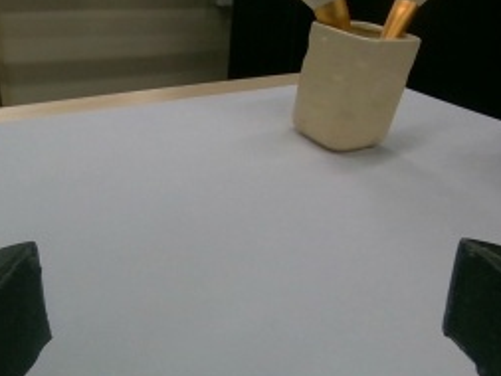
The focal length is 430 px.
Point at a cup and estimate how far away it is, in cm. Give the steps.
Location: (357, 64)
Endpoints: (301, 74), (399, 99)
Span in pixels = sqrt((399 - 301)^2 + (99 - 74)^2) = 101 px
True span: about 9.7 cm
Distance from the camera = focal length * true span / span in pixels = 430 * 9.7 / 101 = 41.3 cm
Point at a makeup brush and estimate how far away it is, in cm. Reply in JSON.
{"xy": [393, 28], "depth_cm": 39.5}
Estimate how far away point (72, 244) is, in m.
0.269
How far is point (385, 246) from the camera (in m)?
0.303
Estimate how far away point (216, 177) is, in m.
0.362
